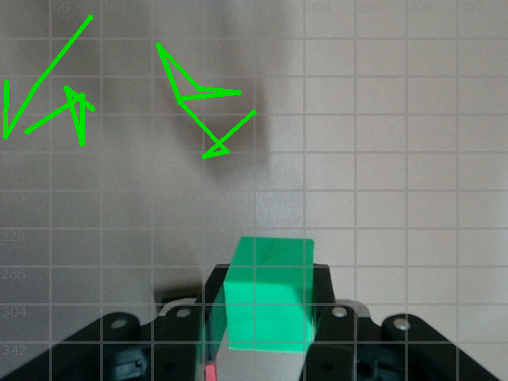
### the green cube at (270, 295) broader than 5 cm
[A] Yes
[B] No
B

